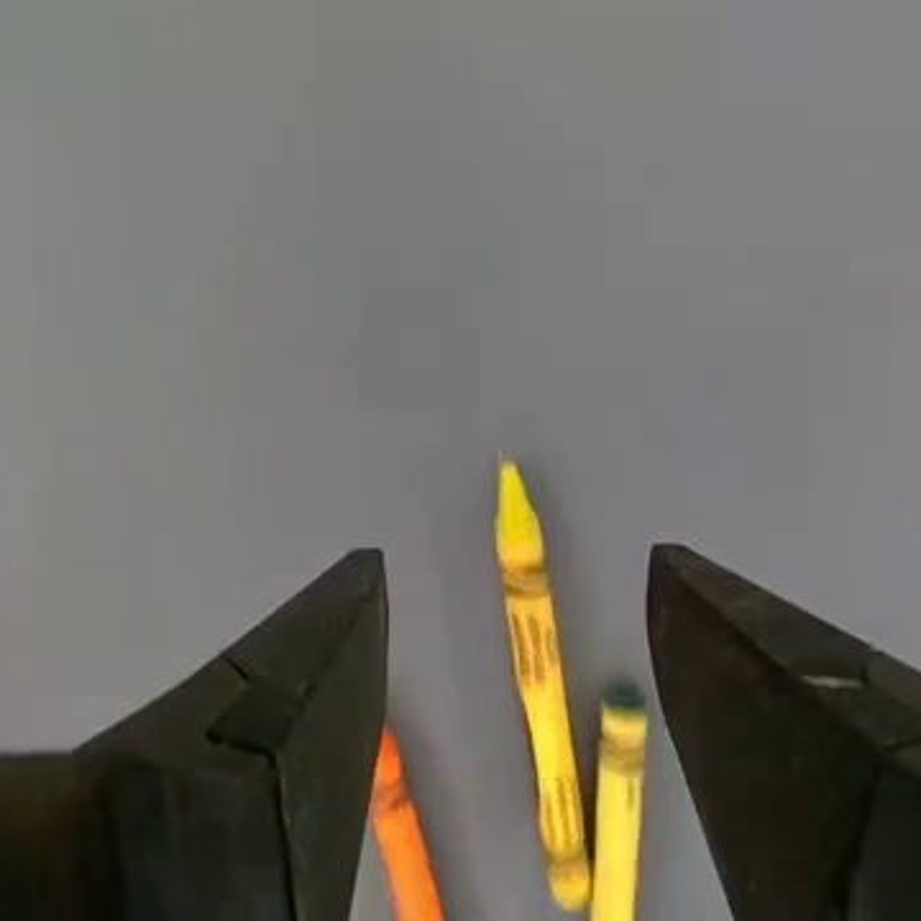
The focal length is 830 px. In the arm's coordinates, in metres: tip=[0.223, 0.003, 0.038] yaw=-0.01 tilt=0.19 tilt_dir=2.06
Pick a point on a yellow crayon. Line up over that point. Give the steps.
Yellow crayon: at (523, 651)
Spot straight below the gripper: (517, 522)
Error right in the picture ≈ 0.001 m
Error up in the picture ≈ -0.024 m
Picture right, in the arm's axes = (cos(yaw), sin(yaw)) = (cos(-0.01), sin(-0.01)) = (1.000, -0.010)
Picture up, in the arm's axes = (-sin(yaw), cos(yaw)) = (0.010, 1.000)
Move = error right · picture right + error up · picture up = 0.001 · (1.000, -0.010) + (-0.024) · (0.010, 1.000) = (0.001, -0.024) m
New position = tip + move = (0.223, 0.003) + (0.001, -0.024) = (0.224, -0.021) m
Length of the move = √(0.001² + (-0.024)²) = 0.024 m
Already lined up (within 0.02 m)? 0.024 ≥ 0.02, so no
